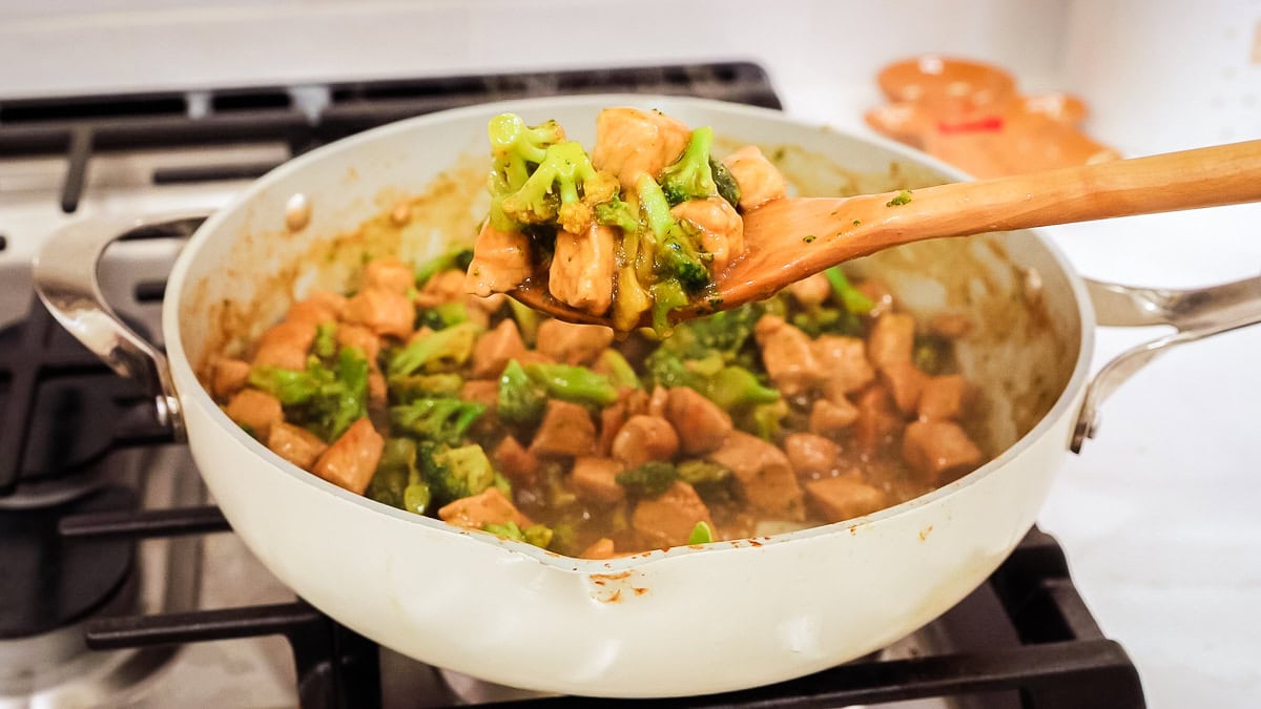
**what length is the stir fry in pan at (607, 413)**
It's about 9.7 in long.

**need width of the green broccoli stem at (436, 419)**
Probably around 0.5 in.

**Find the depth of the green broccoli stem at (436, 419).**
It's 18.8 in away.

